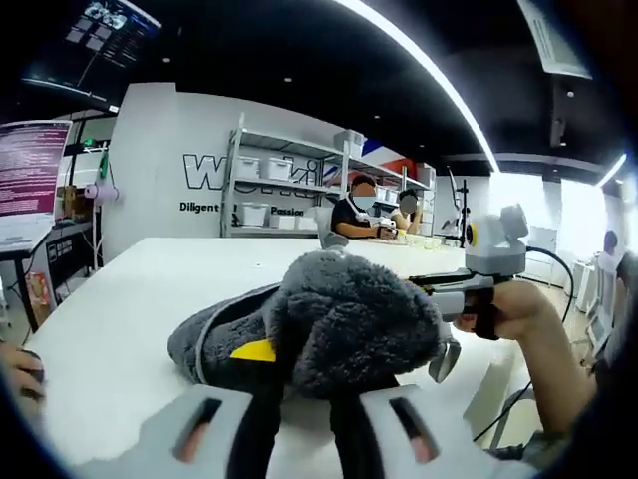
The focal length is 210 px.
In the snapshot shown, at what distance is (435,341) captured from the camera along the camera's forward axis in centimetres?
7.3

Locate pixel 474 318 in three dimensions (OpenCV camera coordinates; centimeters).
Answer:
(18.3, 8.7, 17.3)

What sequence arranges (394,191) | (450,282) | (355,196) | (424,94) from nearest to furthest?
(450,282) → (355,196) → (424,94) → (394,191)

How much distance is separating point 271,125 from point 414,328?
127.31 inches

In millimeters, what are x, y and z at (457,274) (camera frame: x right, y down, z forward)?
(172, 39, 204)

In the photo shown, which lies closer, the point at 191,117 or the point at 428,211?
the point at 191,117

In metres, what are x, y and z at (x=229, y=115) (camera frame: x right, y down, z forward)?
(-1.136, -1.741, 2.357)

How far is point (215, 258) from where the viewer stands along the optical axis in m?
0.647

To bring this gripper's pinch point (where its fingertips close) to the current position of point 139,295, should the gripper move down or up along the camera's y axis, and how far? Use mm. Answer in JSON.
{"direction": "down", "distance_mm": 53}

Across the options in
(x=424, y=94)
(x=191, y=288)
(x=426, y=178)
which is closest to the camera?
(x=191, y=288)

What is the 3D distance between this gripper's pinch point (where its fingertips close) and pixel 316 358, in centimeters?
5.0

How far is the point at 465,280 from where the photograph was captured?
17.3 centimetres

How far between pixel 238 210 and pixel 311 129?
178.5cm

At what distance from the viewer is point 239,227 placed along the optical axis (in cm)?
225.4

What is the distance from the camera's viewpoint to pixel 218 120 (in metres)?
2.292

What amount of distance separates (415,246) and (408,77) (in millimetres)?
2249

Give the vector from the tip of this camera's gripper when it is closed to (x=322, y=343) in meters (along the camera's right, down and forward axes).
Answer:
(0.007, -0.011, -0.049)

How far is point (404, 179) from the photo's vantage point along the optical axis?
357.9cm

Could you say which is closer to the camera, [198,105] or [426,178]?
[198,105]

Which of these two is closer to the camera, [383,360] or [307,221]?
[383,360]

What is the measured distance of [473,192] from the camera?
4.129 m

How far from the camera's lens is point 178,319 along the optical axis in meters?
0.256

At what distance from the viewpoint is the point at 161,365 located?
154mm

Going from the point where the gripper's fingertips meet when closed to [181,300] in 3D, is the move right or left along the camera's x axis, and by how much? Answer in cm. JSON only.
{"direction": "left", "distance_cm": 23.3}

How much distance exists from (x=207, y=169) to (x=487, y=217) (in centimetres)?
283.9

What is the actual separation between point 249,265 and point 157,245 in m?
0.513

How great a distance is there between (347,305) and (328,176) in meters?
3.482
